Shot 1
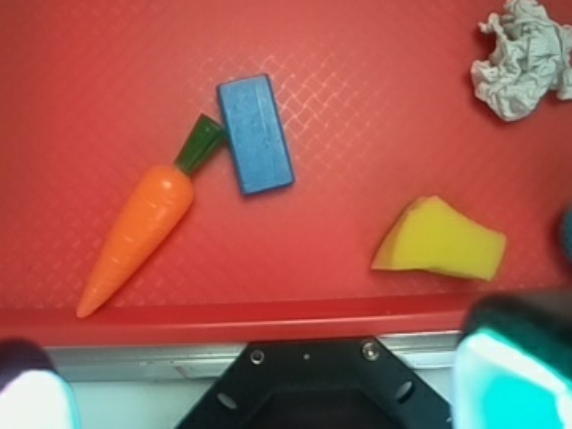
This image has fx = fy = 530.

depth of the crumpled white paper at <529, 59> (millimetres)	295
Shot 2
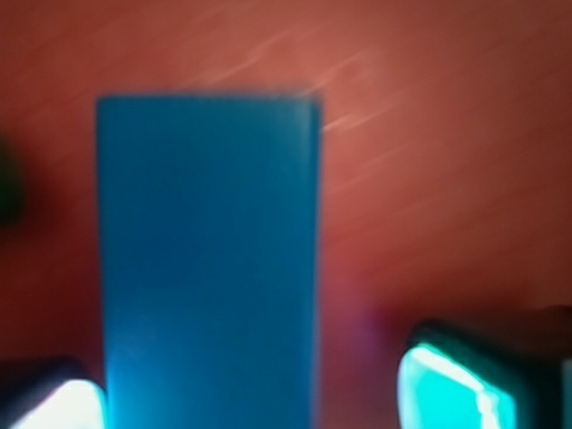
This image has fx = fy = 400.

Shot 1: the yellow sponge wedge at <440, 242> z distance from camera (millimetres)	287
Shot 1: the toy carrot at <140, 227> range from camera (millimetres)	279
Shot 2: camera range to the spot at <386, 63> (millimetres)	91
